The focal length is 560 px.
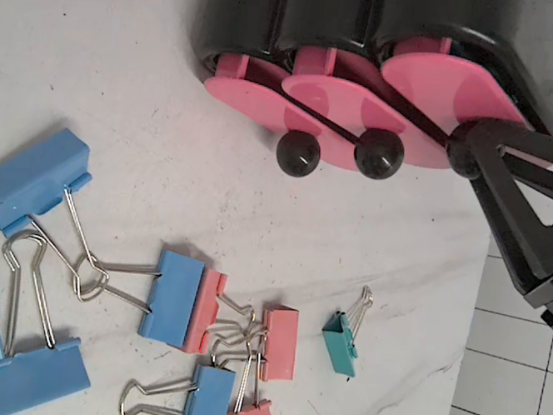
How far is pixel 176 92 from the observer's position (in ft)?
1.114

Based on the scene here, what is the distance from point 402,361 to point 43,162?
50.6cm

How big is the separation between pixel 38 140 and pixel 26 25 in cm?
5.2

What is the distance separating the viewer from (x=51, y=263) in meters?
0.283

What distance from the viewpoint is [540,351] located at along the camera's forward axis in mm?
831

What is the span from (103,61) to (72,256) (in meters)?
0.099

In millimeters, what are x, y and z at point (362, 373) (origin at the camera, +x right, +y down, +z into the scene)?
(85, 157, 578)

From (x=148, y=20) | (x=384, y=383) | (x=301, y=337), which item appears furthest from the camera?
(x=384, y=383)

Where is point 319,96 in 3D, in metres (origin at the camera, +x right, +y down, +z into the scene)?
(0.023, -0.057, 0.310)

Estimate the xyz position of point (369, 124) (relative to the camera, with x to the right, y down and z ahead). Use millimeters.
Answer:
(55, -47, 342)

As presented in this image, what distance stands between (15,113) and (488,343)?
0.788m

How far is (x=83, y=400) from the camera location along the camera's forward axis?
31.0 centimetres

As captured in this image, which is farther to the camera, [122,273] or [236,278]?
[236,278]

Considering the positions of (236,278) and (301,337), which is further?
(301,337)

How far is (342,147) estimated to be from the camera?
405mm

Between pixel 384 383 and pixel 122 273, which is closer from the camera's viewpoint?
pixel 122 273

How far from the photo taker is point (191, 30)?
343mm

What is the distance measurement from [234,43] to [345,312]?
299 mm

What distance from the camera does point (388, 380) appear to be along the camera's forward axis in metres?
0.631

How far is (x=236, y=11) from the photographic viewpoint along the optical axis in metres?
0.315

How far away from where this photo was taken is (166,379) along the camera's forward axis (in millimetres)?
358

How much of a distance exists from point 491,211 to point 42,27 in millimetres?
234

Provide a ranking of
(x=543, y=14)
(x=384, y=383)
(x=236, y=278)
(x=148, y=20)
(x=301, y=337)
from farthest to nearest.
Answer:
(x=384, y=383) > (x=301, y=337) > (x=236, y=278) > (x=148, y=20) > (x=543, y=14)
